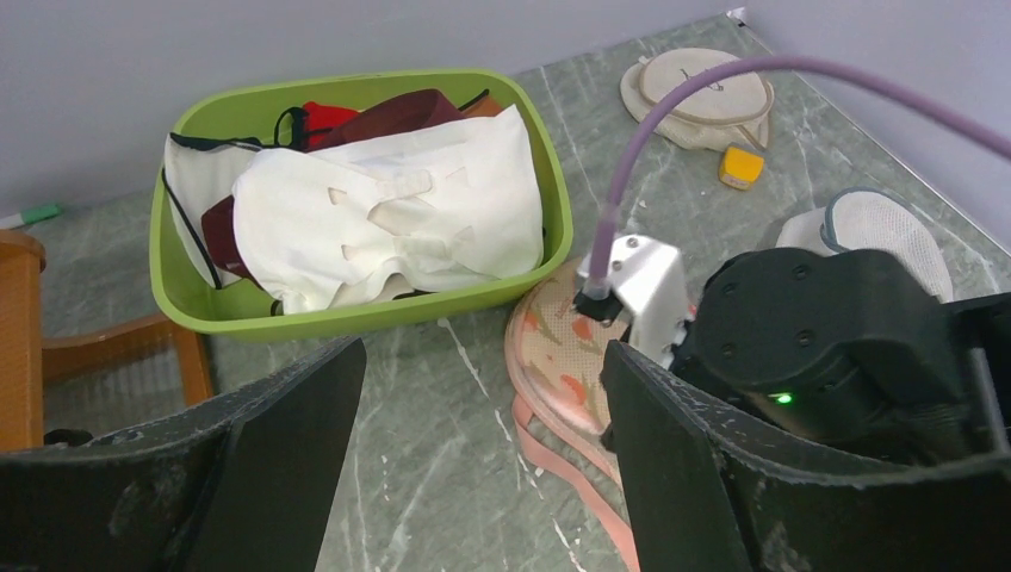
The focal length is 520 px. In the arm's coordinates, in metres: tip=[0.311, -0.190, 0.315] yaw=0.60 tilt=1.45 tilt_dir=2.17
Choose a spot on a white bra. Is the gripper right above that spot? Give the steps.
White bra: at (398, 213)
Where the gripper would land: (475, 515)
Gap right in the image ≈ -0.077 m
Gap up in the image ≈ 0.229 m
Image right, in the arm's axes = (cos(yaw), sin(yaw)) = (cos(0.60), sin(0.60)) = (0.825, 0.565)
Image up, in the arm's axes = (-sin(yaw), cos(yaw)) = (-0.565, 0.825)
Move = gap right × image right + gap up × image up = -0.077 × (0.825, 0.565) + 0.229 × (-0.565, 0.825) = (-0.193, 0.145) m
Target = tip + move = (0.311, -0.190) + (-0.193, 0.145) = (0.118, -0.045) m
Distance to move = √((-0.193)² + 0.145²) = 0.241 m
Lined up (within 0.02 m)? 0.241 ≥ 0.02, so no
